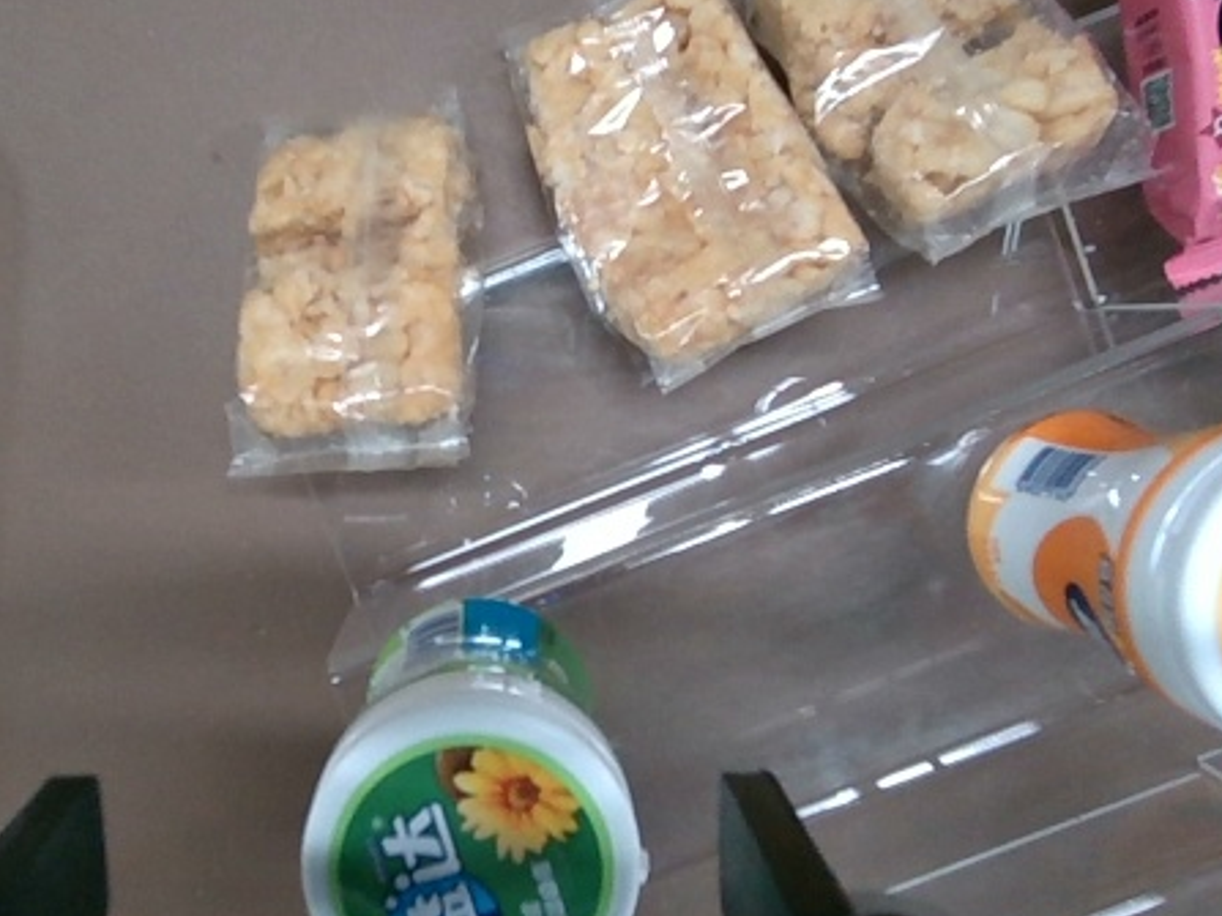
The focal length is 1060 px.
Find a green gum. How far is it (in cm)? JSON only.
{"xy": [477, 846], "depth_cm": 16.5}
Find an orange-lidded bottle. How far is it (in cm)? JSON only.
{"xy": [1187, 575], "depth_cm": 16.5}
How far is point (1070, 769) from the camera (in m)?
0.332
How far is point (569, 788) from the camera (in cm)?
16.5
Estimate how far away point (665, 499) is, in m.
0.332
